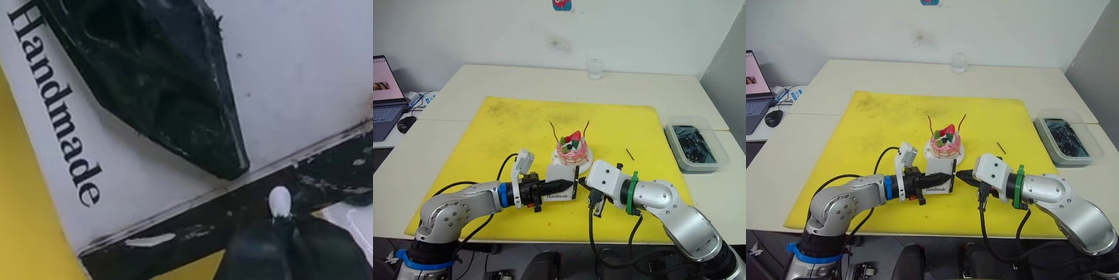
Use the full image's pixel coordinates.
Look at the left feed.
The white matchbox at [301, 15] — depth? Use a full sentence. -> Along the camera's viewing axis, the white matchbox at [301, 15] is 4.0 in out.
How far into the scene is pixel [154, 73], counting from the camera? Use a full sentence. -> The estimated depth of pixel [154, 73] from the camera is 4.1 in.
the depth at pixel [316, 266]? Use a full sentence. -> In camera coordinates, pixel [316, 266] has a depth of 3.0 in.
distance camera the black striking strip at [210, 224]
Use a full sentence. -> The depth of the black striking strip at [210, 224] is 4.4 in.
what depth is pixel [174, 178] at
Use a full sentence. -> Pixel [174, 178] sits 4.4 in from the camera.
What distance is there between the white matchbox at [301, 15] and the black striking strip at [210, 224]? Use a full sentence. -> The 3D distance between the white matchbox at [301, 15] and the black striking strip at [210, 224] comes to 1.7 in.
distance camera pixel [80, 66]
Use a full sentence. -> In camera coordinates, pixel [80, 66] has a depth of 4.4 in.
